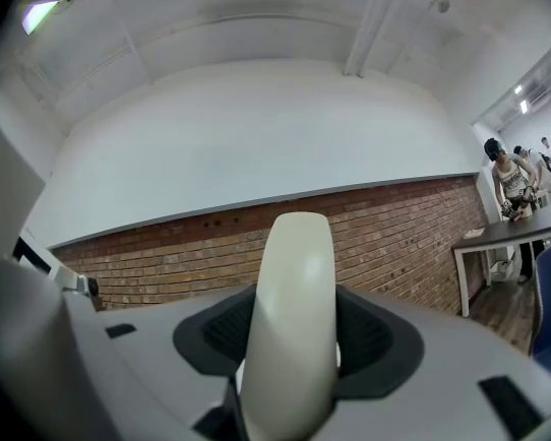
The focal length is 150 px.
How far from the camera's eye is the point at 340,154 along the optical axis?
0.911 m

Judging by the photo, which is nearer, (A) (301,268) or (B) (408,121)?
(A) (301,268)

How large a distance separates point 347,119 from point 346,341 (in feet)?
4.545

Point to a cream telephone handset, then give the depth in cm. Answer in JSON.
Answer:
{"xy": [297, 276], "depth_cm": 10.1}

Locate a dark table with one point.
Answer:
(522, 226)

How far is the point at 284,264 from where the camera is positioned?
10.8 centimetres

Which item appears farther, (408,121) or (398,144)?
(408,121)

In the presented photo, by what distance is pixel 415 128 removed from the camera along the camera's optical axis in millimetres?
1030

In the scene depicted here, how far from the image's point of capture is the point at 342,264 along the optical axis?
885mm

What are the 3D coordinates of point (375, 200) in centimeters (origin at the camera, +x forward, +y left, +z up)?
(98.4, -73.7, 14.2)

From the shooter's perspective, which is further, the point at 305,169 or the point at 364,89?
the point at 364,89

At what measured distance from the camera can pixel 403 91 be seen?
1204 millimetres

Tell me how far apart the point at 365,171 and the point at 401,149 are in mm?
508

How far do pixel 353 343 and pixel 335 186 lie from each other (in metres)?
0.889

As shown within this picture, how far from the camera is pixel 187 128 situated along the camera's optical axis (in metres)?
0.961

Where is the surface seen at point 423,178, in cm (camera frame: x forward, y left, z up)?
(92.2, -124.3, 34.9)

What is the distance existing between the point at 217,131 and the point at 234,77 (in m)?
0.749

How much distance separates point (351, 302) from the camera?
0.262ft

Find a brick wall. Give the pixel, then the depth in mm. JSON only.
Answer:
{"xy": [405, 231], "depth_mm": 929}

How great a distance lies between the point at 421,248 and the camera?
2.933 feet
